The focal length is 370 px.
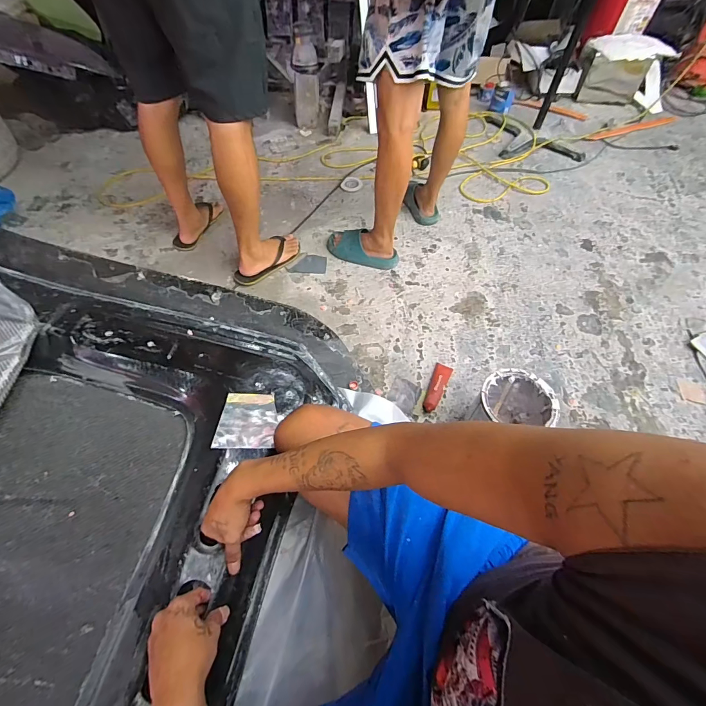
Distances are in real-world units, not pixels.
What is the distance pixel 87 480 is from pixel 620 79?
257.1 centimetres

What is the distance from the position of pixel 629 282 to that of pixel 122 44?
1.61 m

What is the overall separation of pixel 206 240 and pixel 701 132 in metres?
2.26

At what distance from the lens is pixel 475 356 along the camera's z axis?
109.8 cm

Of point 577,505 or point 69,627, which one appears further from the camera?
point 69,627

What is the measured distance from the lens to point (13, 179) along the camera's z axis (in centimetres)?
155.4

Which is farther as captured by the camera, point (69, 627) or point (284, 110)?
point (284, 110)

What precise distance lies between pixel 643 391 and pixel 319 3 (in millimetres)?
2057

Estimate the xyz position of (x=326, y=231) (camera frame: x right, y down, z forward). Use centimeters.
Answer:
(-9.9, -46.0, 140.0)

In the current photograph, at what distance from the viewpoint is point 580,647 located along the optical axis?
0.19 meters

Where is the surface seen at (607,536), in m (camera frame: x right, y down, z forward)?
(0.129, 0.093, 0.187)

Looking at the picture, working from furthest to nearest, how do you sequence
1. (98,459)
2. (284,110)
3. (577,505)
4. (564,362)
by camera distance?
(284,110)
(564,362)
(98,459)
(577,505)

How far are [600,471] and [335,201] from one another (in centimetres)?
147.4

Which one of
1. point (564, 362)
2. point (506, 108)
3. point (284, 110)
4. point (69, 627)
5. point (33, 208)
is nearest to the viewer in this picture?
point (69, 627)

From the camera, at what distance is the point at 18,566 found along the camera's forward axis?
0.53m

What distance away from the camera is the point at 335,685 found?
1.771 ft

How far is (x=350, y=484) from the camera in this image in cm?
43.7

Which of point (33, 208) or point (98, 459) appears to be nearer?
point (98, 459)

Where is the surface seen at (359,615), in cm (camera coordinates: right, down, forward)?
(1.2, 45.8, 64.4)

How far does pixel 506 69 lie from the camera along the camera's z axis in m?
1.93

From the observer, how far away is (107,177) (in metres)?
1.54

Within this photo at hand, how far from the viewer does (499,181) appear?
1.56 meters

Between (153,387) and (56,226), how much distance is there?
3.893ft
